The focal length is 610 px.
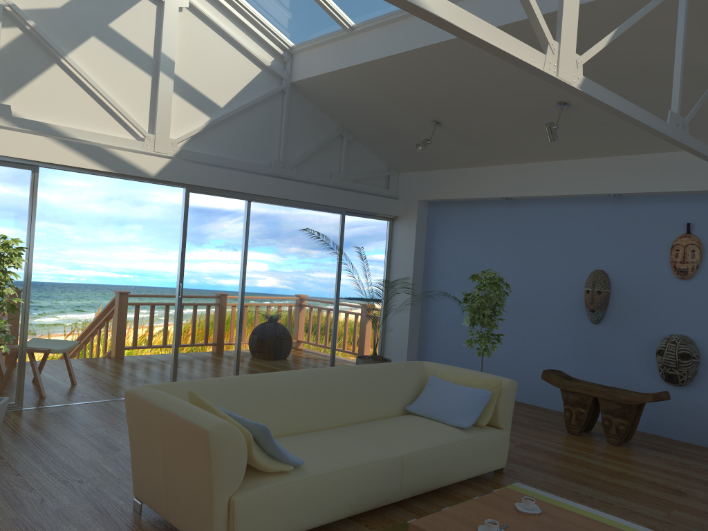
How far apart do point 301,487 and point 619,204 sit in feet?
14.7

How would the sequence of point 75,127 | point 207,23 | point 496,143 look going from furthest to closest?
point 496,143 → point 207,23 → point 75,127

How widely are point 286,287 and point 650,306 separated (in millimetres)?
3634

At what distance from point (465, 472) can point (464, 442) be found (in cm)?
18

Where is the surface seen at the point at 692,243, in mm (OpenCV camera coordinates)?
(2983, -198, 5404)

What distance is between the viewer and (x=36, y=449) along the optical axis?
4.04 m

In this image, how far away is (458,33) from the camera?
87.5 inches

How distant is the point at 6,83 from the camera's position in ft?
15.7

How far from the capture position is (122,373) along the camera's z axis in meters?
6.65

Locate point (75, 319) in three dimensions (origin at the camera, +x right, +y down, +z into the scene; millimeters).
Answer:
(-5202, 1012, 11433)

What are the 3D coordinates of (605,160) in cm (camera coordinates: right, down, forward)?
(240, -101, 586)

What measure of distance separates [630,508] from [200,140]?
4.71 metres

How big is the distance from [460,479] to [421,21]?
12.2 ft

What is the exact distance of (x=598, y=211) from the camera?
6094 millimetres

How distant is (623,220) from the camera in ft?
19.4

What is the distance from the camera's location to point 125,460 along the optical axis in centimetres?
395

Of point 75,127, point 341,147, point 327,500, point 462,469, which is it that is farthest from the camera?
point 341,147

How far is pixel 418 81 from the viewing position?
573 centimetres

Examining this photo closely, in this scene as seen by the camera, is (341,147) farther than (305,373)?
Yes

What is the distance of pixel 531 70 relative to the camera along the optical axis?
8.41 feet

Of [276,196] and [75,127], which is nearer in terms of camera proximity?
[75,127]

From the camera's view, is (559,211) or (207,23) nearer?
(207,23)

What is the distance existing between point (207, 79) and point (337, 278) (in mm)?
2637
